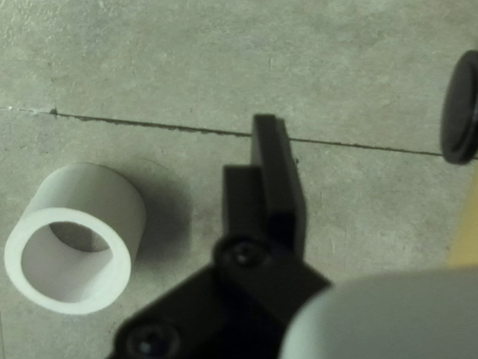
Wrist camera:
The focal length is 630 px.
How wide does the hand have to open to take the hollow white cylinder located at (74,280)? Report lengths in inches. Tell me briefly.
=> Maybe 2.2 inches.
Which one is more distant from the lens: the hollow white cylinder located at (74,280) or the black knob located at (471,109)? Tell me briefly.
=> The hollow white cylinder is further away.
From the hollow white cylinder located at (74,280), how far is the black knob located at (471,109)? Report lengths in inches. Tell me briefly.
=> I get 9.3 inches.
